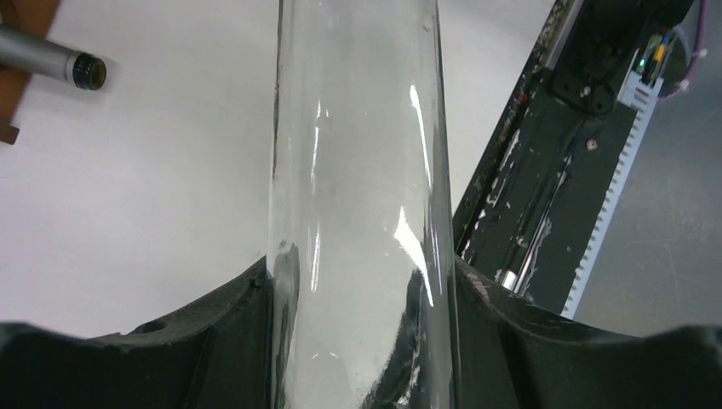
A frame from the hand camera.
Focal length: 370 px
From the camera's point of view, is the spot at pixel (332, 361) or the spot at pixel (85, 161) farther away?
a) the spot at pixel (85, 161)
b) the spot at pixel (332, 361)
a
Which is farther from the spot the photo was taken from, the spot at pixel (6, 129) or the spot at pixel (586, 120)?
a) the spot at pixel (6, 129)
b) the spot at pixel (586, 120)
b
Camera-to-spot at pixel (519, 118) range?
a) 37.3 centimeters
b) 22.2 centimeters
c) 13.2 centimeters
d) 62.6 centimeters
a
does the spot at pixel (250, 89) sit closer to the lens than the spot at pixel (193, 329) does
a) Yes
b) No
b
